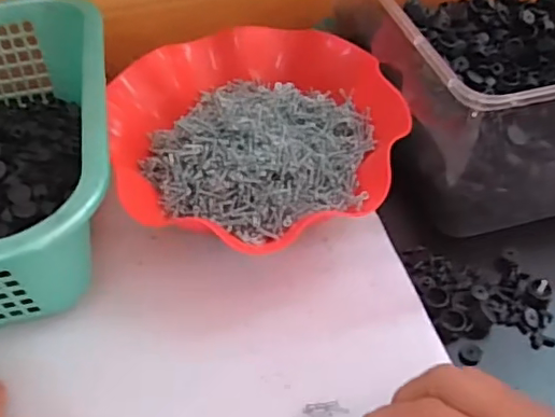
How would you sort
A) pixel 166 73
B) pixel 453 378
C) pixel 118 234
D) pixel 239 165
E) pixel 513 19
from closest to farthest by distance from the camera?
pixel 453 378
pixel 239 165
pixel 118 234
pixel 166 73
pixel 513 19

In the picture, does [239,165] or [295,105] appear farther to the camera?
[295,105]

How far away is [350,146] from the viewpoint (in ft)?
1.435

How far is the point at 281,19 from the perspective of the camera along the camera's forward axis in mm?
628

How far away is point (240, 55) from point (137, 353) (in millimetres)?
274

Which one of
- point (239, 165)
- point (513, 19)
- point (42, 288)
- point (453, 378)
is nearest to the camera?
point (453, 378)

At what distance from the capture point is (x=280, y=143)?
1.374ft

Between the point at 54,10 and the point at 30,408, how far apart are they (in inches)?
12.72

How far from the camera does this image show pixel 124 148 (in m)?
0.468

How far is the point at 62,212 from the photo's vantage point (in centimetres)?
32.6

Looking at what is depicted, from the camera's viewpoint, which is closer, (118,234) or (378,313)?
(378,313)

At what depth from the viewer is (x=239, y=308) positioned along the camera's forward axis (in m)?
0.407

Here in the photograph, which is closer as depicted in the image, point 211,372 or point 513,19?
point 211,372

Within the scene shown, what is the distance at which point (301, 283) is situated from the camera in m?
0.416

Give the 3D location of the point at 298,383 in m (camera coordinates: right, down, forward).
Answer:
(0.013, 0.105, 0.362)

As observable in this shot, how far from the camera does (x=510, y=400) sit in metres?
0.269

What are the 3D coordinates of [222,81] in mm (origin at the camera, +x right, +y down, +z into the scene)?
(-48, -110, 527)

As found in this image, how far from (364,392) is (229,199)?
0.153 m

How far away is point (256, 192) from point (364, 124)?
0.105 metres

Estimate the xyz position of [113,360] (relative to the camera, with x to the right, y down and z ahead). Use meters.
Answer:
(-0.106, 0.098, 0.385)

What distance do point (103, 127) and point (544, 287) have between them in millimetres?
307

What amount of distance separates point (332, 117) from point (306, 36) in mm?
104

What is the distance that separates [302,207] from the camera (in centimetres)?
39.9
